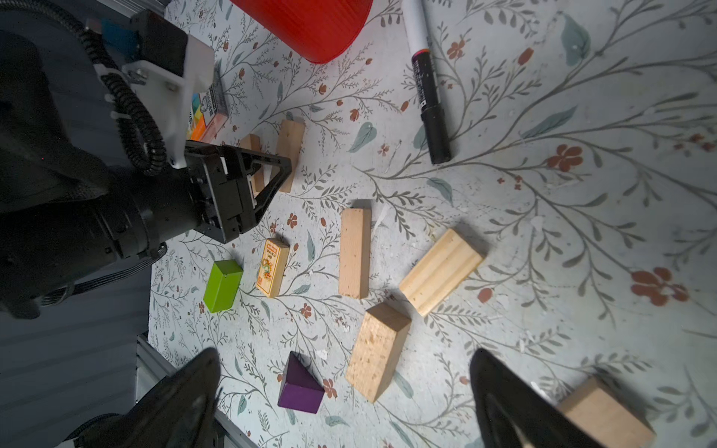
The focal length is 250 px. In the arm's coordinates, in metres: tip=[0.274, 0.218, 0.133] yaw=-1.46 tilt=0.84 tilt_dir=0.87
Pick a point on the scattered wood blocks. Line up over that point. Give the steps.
Scattered wood blocks: at (353, 252)
Where the gripper would land: (434, 305)
Error right in the picture ≈ -0.070 m
Error up in the picture ≈ 0.034 m
Picture right, in the arm's axes = (cos(yaw), sin(yaw)) = (cos(-1.46), sin(-1.46)) = (0.111, -0.994)
Picture up, in the arm's axes = (-sin(yaw), cos(yaw)) = (0.994, 0.111)
Move = error right × picture right + error up × picture up = -0.070 × (0.111, -0.994) + 0.034 × (0.994, 0.111) = (0.026, 0.073) m
Target = tip + move = (0.274, 0.218) + (0.026, 0.073) = (0.300, 0.291) m
Length of the move = √(0.026² + 0.073²) = 0.077 m
Lined up before the move (within 0.02 m)? 0.077 ≥ 0.02, so no
